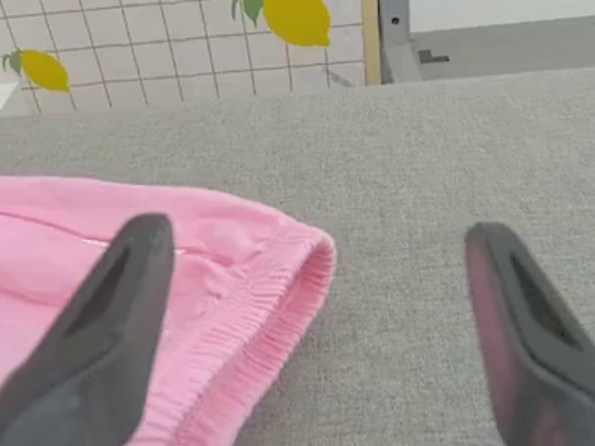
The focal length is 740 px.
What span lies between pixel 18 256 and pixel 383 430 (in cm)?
14.1

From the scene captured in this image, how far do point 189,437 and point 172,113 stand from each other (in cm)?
24.8

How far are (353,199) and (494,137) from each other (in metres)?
0.084

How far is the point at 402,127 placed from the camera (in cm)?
37.8

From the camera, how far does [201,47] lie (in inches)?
36.14

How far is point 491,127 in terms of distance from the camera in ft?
1.211

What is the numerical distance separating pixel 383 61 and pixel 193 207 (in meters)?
0.741

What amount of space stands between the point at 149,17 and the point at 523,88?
60.1cm

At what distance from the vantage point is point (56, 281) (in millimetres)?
261

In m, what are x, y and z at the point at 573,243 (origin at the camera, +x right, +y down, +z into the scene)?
(0.107, 0.008, 0.292)

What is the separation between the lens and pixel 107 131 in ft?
1.336

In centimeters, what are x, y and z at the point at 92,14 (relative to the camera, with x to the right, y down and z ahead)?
(-24.8, -25.4, 89.2)

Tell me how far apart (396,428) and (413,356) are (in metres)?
0.029

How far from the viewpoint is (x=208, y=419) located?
21.2cm

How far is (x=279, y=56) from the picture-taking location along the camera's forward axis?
3.030 ft

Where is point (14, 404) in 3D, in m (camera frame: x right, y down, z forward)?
(-0.028, 0.018, 0.076)

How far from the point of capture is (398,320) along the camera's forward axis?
26.9 cm

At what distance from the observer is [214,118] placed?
0.409m
